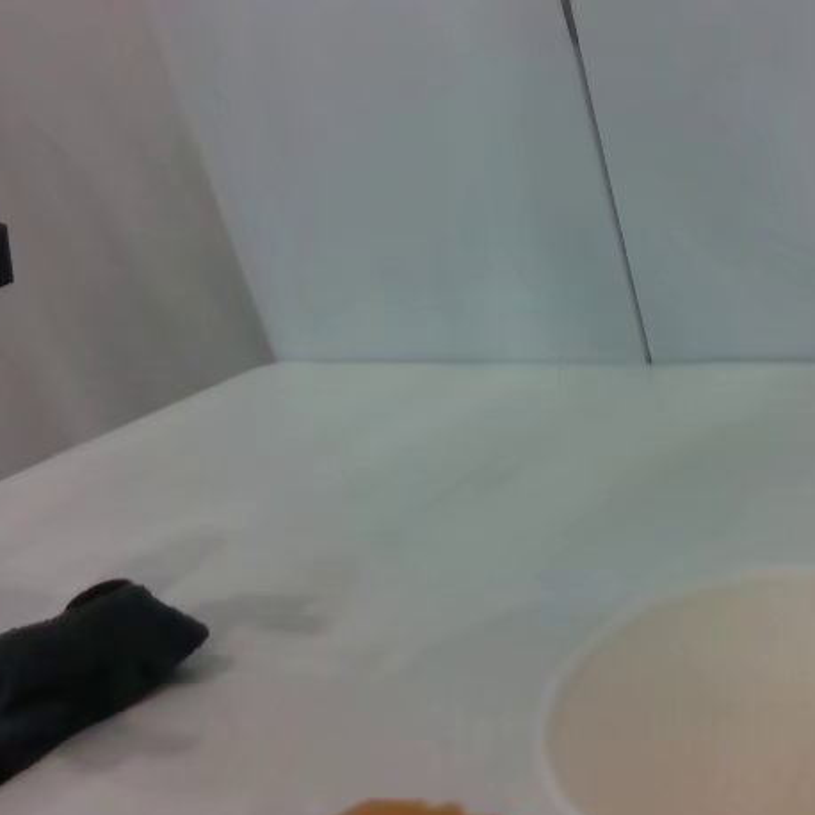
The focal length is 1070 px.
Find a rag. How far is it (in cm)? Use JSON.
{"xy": [66, 669], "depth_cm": 37.2}
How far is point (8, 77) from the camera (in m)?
1.305
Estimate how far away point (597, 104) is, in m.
0.559
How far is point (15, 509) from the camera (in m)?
0.659
